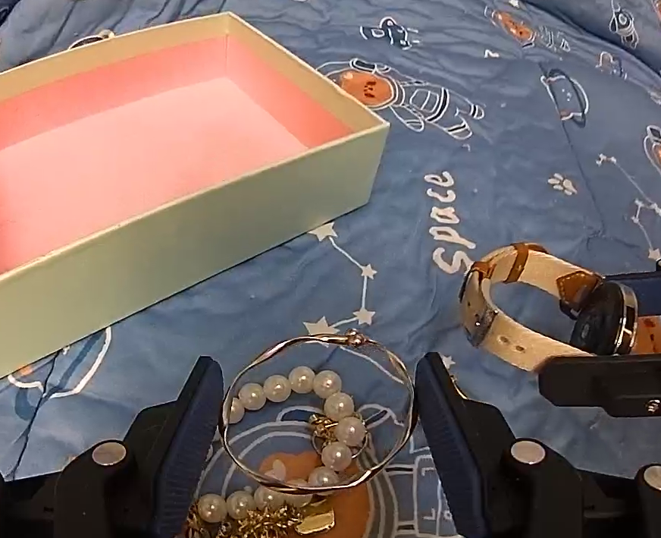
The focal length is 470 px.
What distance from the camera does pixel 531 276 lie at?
173mm

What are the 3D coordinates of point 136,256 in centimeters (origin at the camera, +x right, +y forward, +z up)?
(-6.7, 15.1, 0.4)

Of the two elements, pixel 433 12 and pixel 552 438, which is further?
pixel 433 12

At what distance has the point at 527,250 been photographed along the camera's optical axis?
6.62 inches

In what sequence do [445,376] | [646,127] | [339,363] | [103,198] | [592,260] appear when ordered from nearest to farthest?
[445,376] < [339,363] < [103,198] < [592,260] < [646,127]

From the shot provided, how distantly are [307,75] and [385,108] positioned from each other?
8.3cm

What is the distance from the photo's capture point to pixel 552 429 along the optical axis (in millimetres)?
167

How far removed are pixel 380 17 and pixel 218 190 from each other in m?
0.32

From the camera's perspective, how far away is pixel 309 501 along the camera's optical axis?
13.8 cm

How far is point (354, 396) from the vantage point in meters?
0.17

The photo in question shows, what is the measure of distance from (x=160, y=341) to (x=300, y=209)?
8.0 centimetres

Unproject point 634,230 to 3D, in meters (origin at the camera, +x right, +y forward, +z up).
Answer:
(0.204, 0.265, 0.023)

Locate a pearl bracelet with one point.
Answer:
(326, 389)

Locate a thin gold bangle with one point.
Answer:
(398, 379)

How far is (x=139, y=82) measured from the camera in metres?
0.25

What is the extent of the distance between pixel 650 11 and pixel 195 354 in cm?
69.9

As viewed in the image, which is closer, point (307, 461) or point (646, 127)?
point (307, 461)

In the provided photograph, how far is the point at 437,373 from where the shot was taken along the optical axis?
0.11 metres

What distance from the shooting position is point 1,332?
129mm

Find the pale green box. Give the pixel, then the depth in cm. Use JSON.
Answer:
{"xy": [170, 280], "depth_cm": 17.3}
